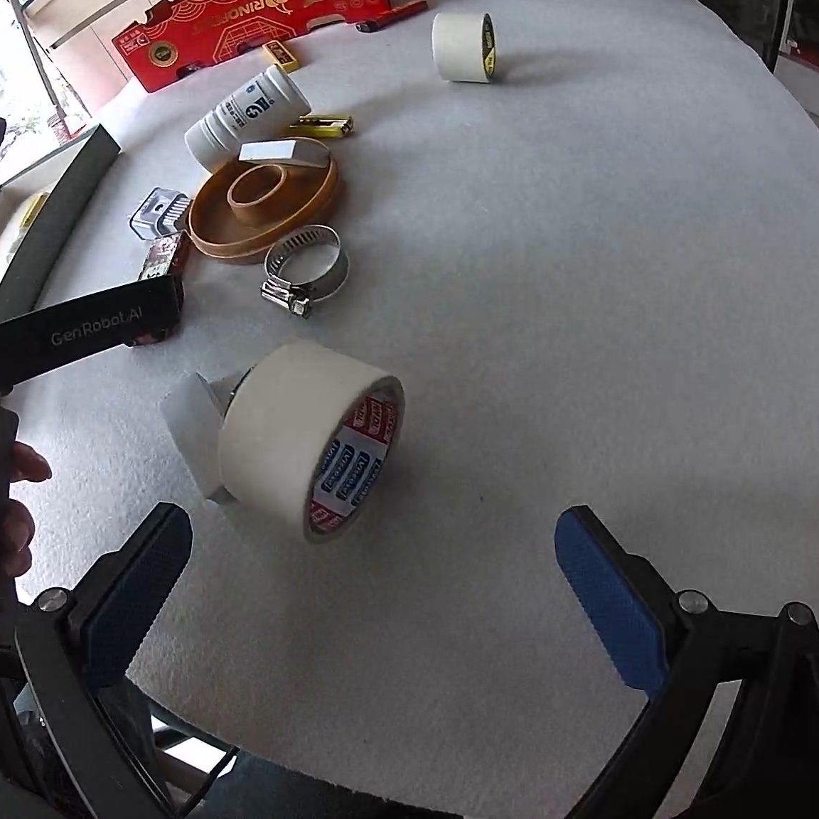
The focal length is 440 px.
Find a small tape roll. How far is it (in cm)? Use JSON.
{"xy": [308, 435], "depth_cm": 10.0}
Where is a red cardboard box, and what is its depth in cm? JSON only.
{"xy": [277, 11], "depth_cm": 30.5}
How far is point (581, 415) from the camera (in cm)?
13.6
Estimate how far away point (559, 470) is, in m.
0.13
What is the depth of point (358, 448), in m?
0.14
